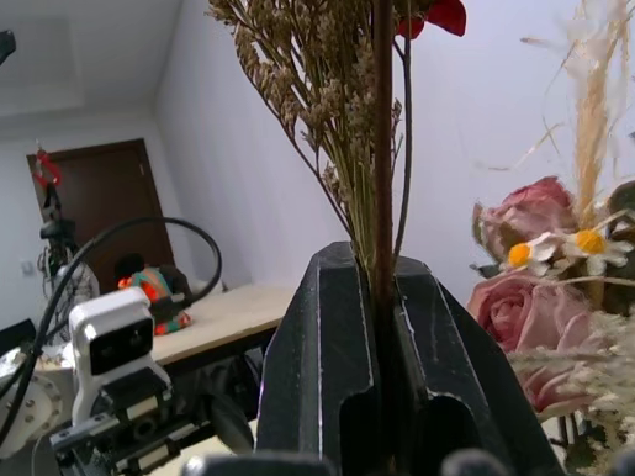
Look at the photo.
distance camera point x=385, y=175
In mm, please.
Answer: About 77 millimetres.
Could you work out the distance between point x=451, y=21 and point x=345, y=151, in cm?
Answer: It comes to 3.3 centimetres.
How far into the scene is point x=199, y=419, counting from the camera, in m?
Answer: It's roughly 0.315 metres from the lens.
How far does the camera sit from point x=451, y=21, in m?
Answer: Its depth is about 0.087 metres.
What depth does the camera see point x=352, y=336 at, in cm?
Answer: I'd estimate 6.6 centimetres.
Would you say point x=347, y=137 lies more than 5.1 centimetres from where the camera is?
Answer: yes
